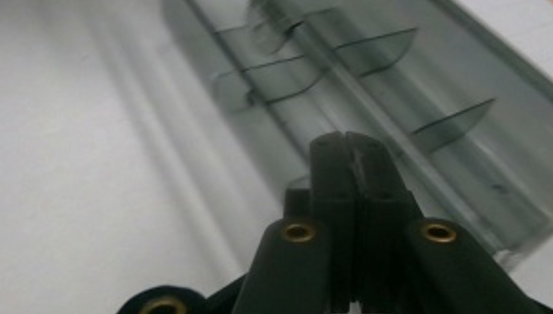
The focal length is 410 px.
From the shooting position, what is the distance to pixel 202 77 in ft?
0.674

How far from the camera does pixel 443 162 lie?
0.196m

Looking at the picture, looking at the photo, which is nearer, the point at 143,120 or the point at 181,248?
the point at 181,248

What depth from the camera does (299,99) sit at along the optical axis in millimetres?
207

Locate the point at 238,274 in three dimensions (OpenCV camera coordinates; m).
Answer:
(-0.013, 0.042, 0.148)

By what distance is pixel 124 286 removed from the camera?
0.462ft

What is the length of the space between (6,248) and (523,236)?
0.202 meters

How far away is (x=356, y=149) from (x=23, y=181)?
0.426ft

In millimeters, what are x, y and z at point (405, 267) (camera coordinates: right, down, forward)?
(22, 19, 69)

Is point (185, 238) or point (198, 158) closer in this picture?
point (185, 238)

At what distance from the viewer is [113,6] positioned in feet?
0.770

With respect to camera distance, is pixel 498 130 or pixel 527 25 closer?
pixel 498 130

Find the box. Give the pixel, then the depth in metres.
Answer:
[441, 61], 0.214 metres

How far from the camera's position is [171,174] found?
172 mm

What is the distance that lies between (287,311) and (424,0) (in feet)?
0.658

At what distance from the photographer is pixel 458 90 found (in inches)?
8.30

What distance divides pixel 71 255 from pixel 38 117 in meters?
0.068

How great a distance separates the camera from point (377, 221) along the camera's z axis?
0.249ft
